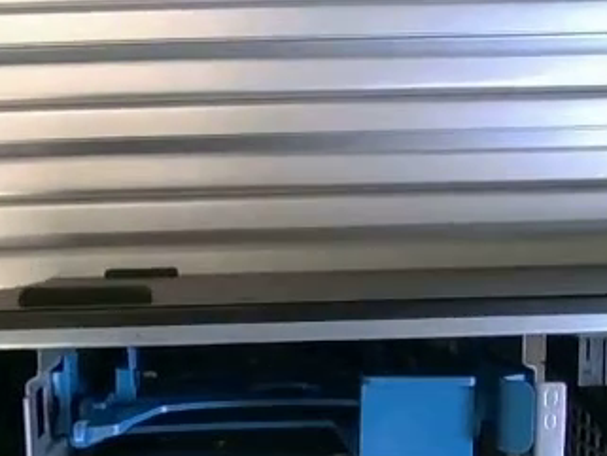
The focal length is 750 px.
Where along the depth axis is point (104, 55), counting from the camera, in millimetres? 321
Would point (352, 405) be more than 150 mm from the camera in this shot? Yes.
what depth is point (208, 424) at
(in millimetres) 188
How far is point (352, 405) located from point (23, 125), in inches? 8.0
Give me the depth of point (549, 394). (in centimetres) 17.4
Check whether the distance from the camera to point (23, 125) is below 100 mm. No.
